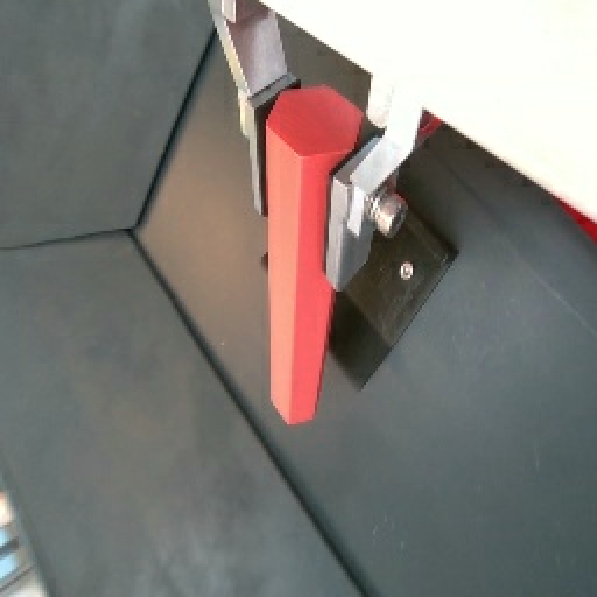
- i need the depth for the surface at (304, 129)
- ~11.6 cm
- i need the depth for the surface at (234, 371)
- ~39.1 cm
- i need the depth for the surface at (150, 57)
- ~36.7 cm
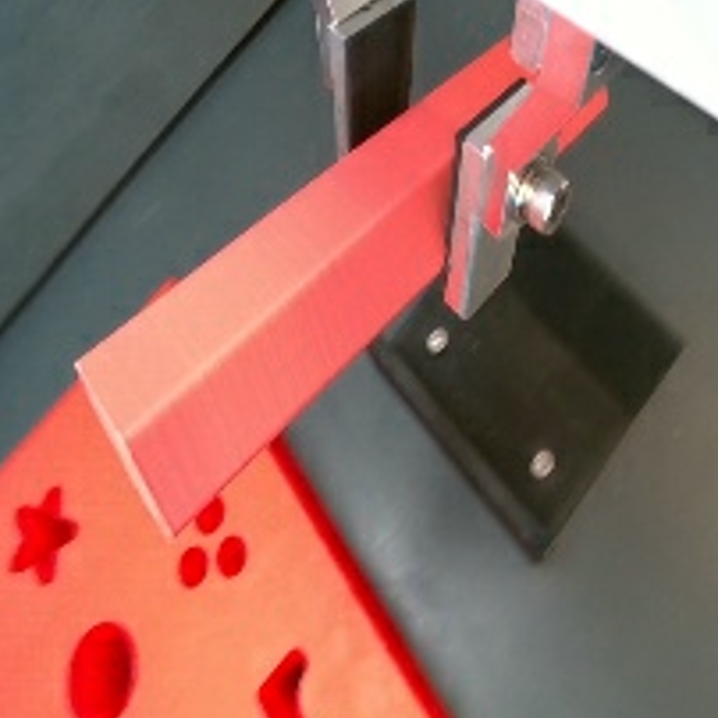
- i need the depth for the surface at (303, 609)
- ~25.7 cm
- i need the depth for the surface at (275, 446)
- ~29.6 cm
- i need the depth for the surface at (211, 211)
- ~38.1 cm
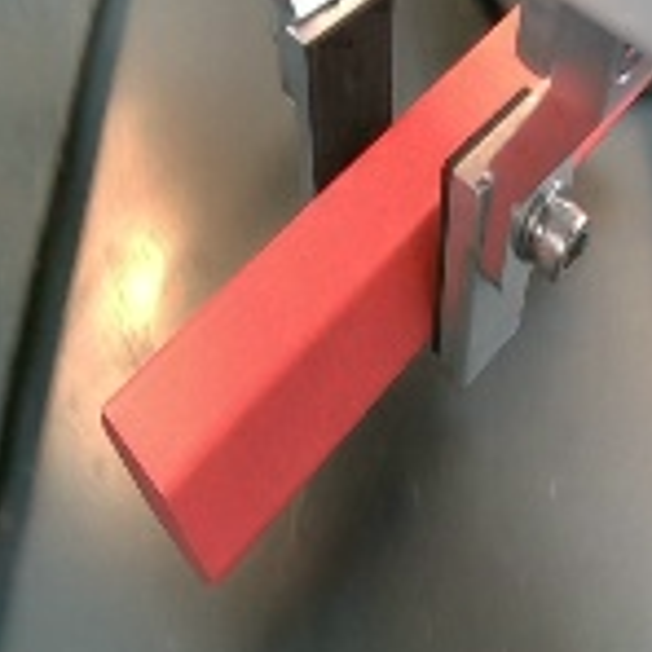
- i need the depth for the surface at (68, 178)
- ~21.9 cm
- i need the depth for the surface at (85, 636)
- ~14.9 cm
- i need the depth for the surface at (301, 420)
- ~13.3 cm
